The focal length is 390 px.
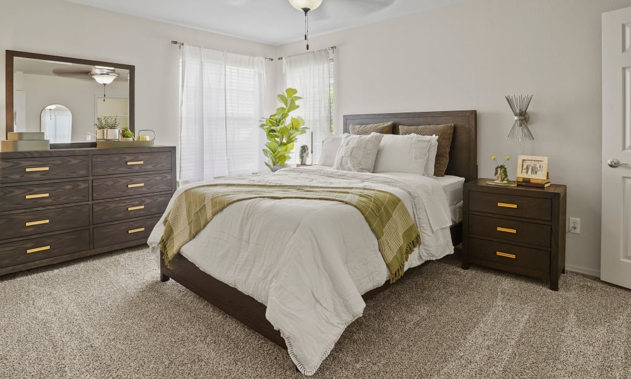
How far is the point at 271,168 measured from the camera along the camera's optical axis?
198 inches

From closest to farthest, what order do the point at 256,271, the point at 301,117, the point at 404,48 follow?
the point at 256,271
the point at 404,48
the point at 301,117

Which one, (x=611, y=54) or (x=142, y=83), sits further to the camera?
(x=142, y=83)

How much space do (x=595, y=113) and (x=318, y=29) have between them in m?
3.00

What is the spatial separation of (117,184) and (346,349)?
8.82 feet

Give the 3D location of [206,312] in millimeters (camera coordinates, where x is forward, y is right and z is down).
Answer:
(2471, -690, 778)

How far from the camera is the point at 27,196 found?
3115 millimetres

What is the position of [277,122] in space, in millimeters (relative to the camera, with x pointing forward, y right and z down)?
(4973, -476, -844)

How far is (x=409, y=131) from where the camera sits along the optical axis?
12.6 feet

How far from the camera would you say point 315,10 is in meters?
3.97

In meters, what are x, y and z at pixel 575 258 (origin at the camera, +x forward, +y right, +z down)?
(3.17, 2.10, 0.55)

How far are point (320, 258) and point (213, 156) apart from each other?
3317mm

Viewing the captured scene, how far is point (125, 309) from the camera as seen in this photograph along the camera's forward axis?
8.28 feet

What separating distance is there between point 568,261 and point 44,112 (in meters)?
4.74

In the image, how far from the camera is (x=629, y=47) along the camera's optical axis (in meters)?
2.65

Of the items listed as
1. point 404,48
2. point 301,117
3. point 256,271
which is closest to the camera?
point 256,271

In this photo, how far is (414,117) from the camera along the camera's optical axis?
3.99 metres

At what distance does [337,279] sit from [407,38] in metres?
3.09

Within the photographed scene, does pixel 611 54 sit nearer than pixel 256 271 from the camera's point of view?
No

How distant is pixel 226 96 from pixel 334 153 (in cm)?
181

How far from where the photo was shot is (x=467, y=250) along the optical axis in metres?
3.21

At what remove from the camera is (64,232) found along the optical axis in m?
3.32
